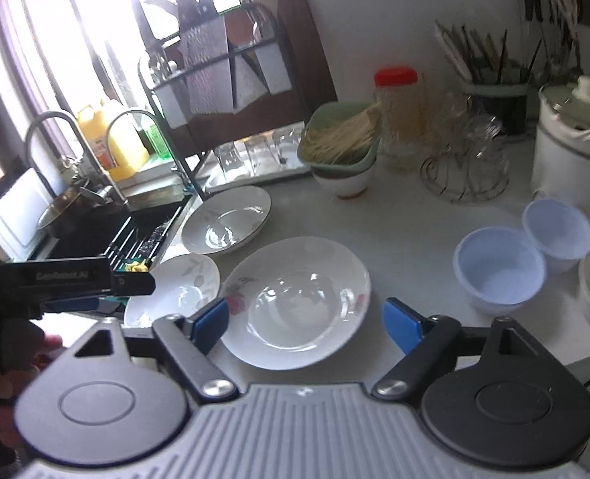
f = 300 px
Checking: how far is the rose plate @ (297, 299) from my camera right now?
389 millimeters
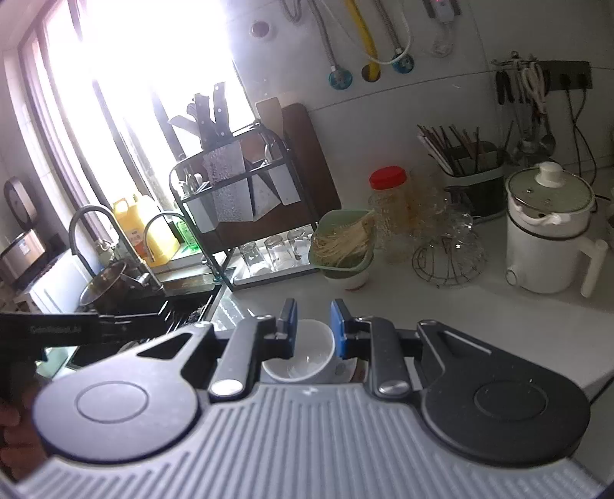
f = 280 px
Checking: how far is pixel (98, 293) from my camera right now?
915 millimeters
